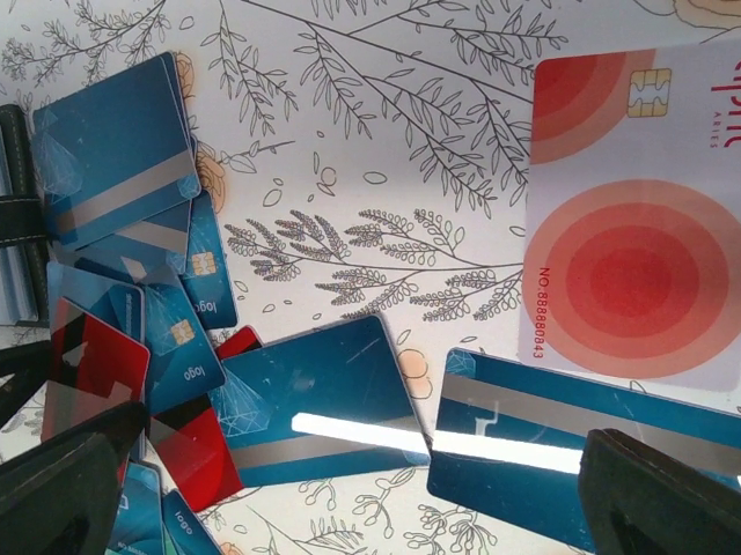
Would shifting the gripper to the left, as the camera sees it, shrink its sideways misalignment with the red credit card located at <186, 430>? yes
After exchanging the two side halves of this picture, would the right half contain the part of the black card holder located at <2, 222>? yes
If a plan requires the red credit card located at <186, 430> to be left of the gripper in the camera view, is that requirement met? yes
